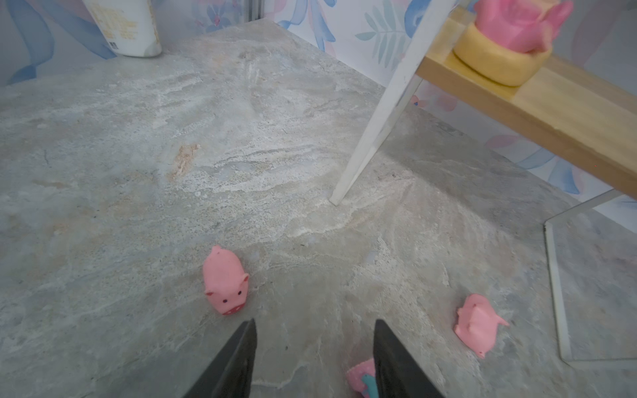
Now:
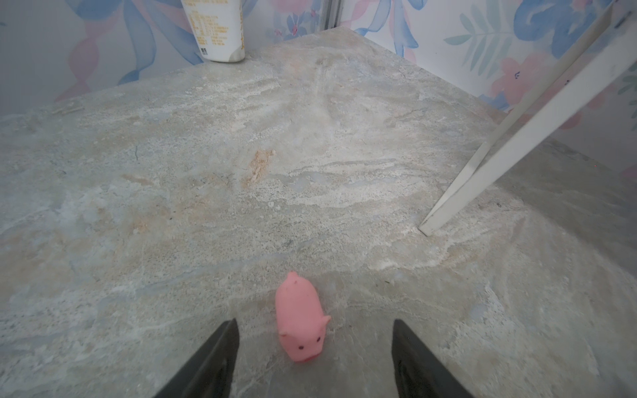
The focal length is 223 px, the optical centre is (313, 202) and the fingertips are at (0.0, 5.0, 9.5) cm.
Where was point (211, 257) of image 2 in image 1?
[141, 246]
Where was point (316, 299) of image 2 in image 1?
[237, 264]
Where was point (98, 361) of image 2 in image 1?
[33, 348]
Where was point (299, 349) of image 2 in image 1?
[223, 302]
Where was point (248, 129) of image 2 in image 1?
[171, 126]
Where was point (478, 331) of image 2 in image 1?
[370, 270]
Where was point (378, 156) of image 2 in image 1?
[297, 143]
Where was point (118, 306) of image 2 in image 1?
[48, 301]
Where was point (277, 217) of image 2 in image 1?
[204, 204]
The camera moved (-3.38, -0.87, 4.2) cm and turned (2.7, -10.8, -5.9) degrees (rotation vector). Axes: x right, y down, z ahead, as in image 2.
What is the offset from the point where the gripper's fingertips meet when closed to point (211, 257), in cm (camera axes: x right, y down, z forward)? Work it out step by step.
Same point in image 1: (141, 246)
Lens distortion: small
With the camera's turn undone = (141, 246) rotated by (-2.7, 10.8, 5.9) degrees = (196, 237)
Parallax in y = 237 − 257 = -20 px
Pixels from centre = 237 − 202 = 35 px
Depth = (focal length × move down − pixels from centre × move ahead) / parallax = (223 × (-0.87) − 35 × 4.2) / (-20) = (-194.01 − 147) / (-20) = -341.01 / (-20) = 17.1 cm
Right of the camera ≈ -7.8 cm
Down from the camera ≈ 4.0 cm
Offset = (right, down, depth) − fingertips = (-7.8, 4.0, 17.1) − (0.0, 5.0, 9.5) = (-7.8, -1.0, 7.6) cm
Is that point where the fingertips would close? no
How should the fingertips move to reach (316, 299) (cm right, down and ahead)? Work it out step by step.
Same point in image 1: (237, 264)
Lens distortion: small
With the camera's turn undone = (237, 264) rotated by (-2.7, 10.8, 5.9) degrees = (275, 266)
Parallax in x = 275 − 316 = -41 px
Pixels from centre = 275 − 313 = -38 px
Depth = (focal length × move right − pixels from centre × move ahead) / parallax = (223 × (-3.38) − (-38) × 4.2) / (-41) = (-753.74 − (-159.6)) / (-41) = -594.14 / (-41) = 14.5 cm
Right of the camera ≈ 0.1 cm
Down from the camera ≈ 5.9 cm
Offset = (right, down, depth) − fingertips = (0.1, 5.9, 14.5) − (0.0, 5.0, 9.5) = (0.1, 0.9, 5.0) cm
Is that point where the fingertips would close? no
